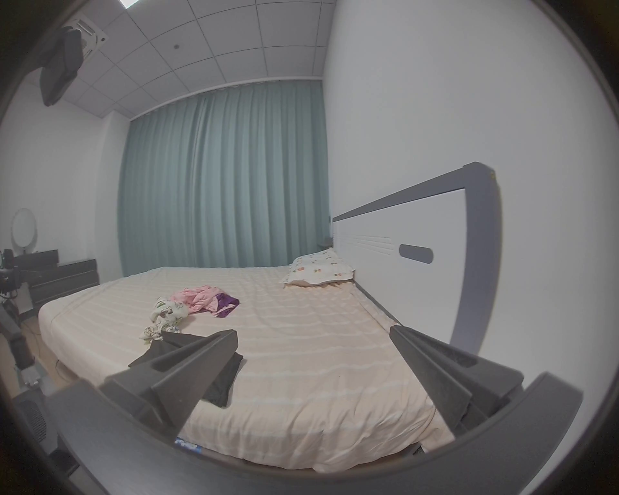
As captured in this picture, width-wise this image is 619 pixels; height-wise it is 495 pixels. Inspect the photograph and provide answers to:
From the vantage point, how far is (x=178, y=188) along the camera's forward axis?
1.76 meters

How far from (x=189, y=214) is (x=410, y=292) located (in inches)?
91.85

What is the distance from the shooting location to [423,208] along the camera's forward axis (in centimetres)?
37.0

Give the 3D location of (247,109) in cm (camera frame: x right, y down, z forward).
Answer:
(-80.5, -180.9, 171.1)

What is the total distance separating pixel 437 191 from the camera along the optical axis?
314 millimetres

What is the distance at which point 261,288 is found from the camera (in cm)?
95.9

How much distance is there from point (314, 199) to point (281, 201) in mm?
387

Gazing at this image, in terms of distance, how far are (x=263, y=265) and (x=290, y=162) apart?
1261 mm

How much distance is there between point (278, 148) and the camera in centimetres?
180.2

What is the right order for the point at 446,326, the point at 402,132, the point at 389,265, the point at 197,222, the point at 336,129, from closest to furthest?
1. the point at 446,326
2. the point at 402,132
3. the point at 389,265
4. the point at 336,129
5. the point at 197,222

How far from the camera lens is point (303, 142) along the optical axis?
5.985 ft

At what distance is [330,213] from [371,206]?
109.9 centimetres

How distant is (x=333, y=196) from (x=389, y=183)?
111.0 centimetres

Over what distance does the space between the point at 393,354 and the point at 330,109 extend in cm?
208.5

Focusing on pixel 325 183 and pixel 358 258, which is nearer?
pixel 358 258

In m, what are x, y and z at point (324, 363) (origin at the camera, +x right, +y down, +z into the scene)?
(0.040, 0.294, 0.372)

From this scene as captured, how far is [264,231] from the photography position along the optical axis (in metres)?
1.90

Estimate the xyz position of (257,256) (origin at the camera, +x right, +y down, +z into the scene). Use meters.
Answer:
(-0.602, 0.101, 1.922)

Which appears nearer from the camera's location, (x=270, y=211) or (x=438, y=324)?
(x=438, y=324)

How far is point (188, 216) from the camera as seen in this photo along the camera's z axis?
1810mm

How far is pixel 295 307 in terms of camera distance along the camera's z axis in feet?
2.33

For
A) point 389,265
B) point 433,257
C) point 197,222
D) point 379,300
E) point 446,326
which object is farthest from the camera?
point 197,222

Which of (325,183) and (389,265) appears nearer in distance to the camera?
(389,265)
